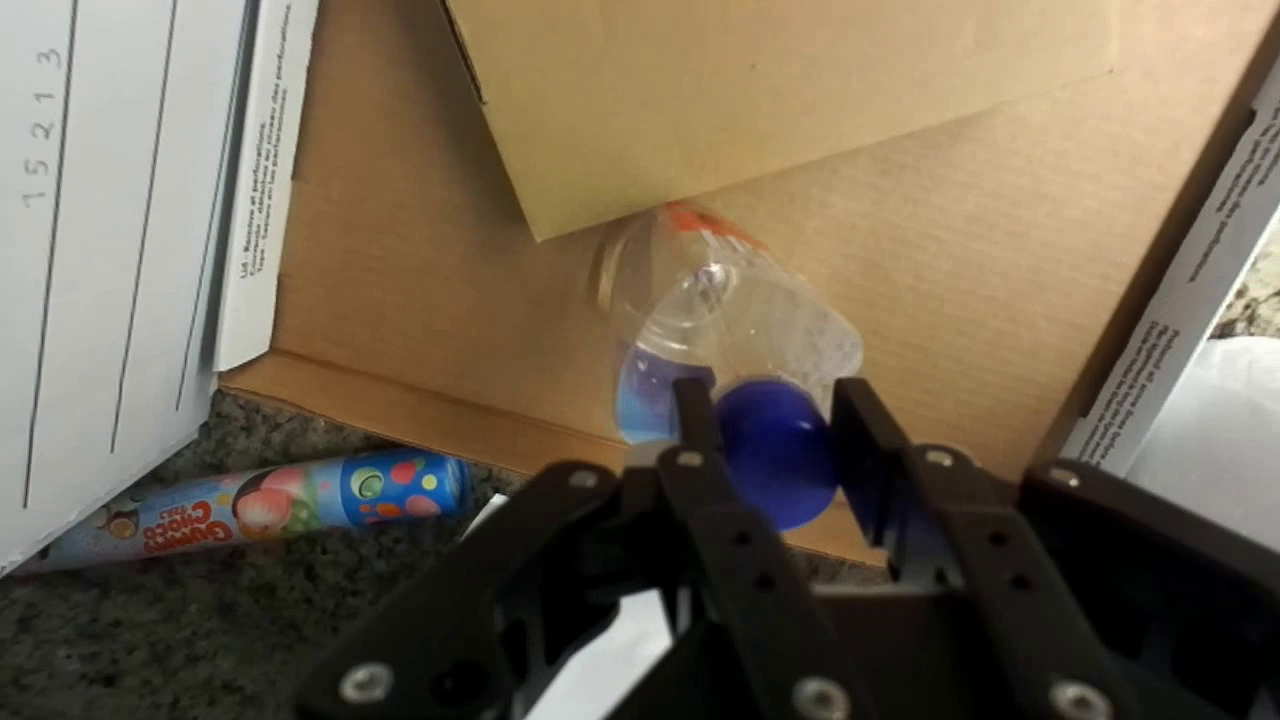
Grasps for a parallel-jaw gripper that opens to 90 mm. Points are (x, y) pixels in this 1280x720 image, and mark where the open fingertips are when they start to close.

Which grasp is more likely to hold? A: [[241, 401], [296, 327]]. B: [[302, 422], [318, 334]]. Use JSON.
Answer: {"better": "B", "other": "blocked"}

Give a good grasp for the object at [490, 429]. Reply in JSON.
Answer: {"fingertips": [[311, 419], [312, 338]]}

